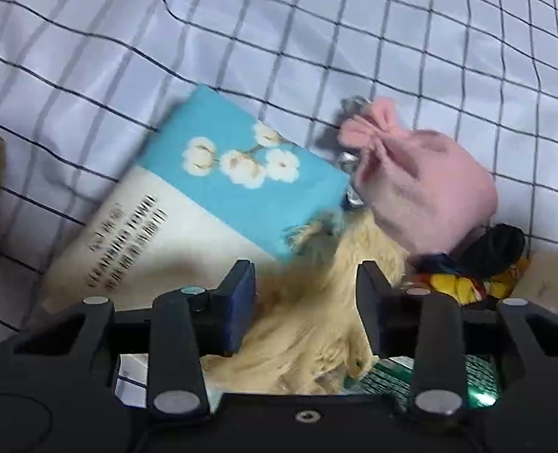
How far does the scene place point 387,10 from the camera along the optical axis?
1.009 feet

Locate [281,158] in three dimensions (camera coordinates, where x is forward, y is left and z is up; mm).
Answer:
(235, -1, 36)

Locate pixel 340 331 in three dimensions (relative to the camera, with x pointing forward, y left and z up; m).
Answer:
(0.193, -0.026, -0.047)

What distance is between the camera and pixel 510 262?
23.8 cm

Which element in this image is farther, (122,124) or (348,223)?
(122,124)

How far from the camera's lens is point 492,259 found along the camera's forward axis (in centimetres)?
24.0

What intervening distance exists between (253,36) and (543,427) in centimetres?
29.6

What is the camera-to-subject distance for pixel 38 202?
0.846 ft

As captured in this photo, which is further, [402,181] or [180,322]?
[402,181]

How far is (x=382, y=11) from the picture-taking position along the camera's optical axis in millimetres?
307

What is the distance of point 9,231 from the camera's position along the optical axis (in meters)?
0.250

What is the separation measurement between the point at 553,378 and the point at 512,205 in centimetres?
26.3

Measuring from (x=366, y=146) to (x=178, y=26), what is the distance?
150 mm

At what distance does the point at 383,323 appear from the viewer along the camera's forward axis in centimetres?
11.2

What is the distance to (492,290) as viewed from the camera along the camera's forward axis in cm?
23.8

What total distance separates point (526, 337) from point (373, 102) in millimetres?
213

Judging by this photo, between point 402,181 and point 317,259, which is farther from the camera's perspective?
point 402,181

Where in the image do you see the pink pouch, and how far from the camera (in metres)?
(425, 191), 0.239 metres
